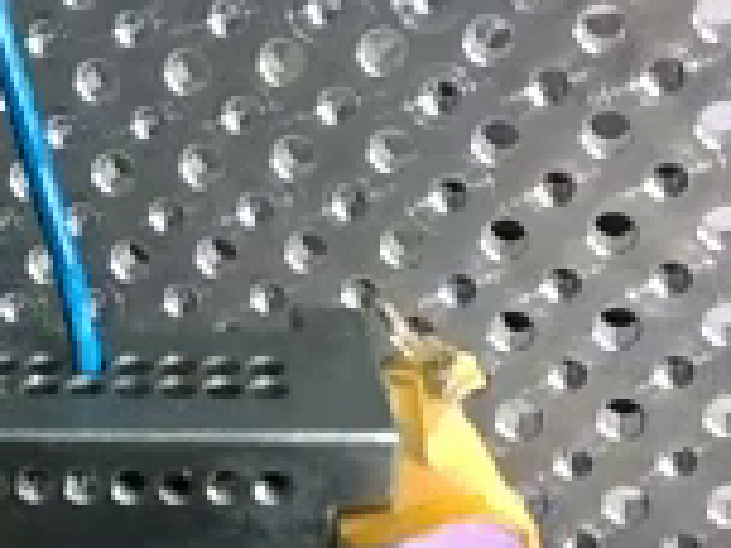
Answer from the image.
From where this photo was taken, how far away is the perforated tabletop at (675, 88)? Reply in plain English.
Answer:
The camera is separated from the perforated tabletop at (675, 88) by 0.281 meters.
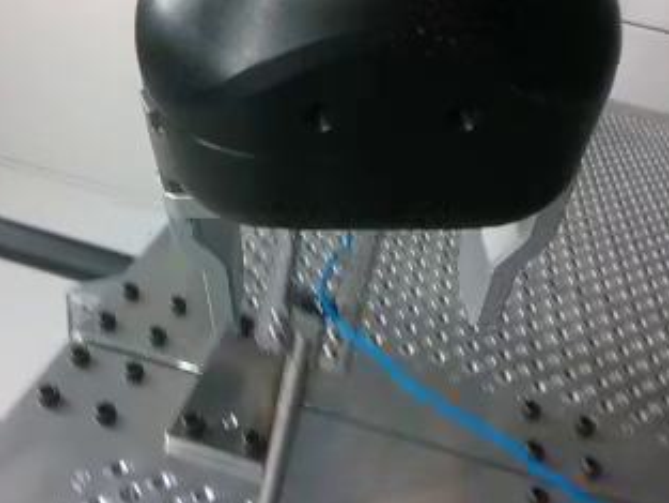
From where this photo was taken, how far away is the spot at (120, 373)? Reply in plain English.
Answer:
The camera is separated from the spot at (120, 373) by 0.336 meters.
